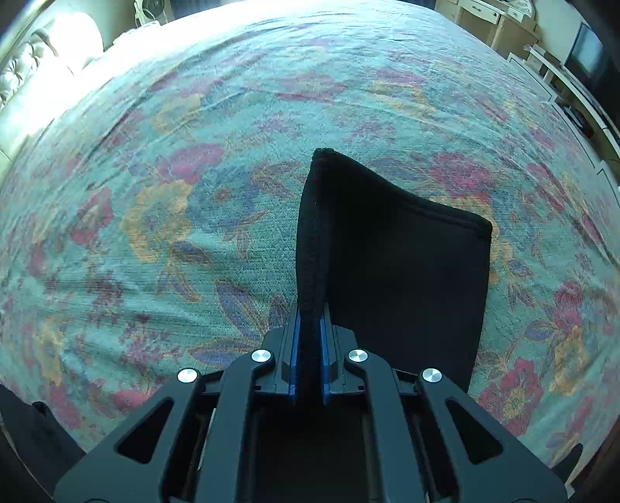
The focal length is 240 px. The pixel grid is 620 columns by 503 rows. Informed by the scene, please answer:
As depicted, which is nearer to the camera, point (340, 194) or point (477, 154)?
point (340, 194)

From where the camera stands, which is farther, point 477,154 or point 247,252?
point 477,154

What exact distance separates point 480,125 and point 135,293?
0.358 meters

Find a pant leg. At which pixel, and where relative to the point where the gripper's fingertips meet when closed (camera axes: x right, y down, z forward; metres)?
(407, 263), offset (0.055, -0.028, 0.004)

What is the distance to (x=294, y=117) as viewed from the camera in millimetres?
186

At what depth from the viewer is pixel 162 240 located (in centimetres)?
14.6

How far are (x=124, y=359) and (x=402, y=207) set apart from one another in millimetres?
216

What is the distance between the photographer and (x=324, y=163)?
0.391 feet

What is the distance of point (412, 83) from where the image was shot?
0.214 meters

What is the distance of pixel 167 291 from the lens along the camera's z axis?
0.132m

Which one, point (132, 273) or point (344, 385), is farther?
point (132, 273)

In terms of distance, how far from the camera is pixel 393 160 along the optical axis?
0.165 metres

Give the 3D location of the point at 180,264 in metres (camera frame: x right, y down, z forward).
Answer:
(-0.085, 0.010, 0.139)

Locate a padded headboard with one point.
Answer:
(23, 66)

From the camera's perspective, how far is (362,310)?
0.413 feet

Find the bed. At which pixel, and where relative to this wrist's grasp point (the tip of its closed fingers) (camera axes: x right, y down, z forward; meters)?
[194,174], offset (-0.094, -0.095, 0.037)

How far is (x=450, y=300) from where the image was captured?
0.410 ft

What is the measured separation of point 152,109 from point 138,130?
41 mm

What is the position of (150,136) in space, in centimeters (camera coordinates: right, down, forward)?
(-17.3, -12.2, 19.3)
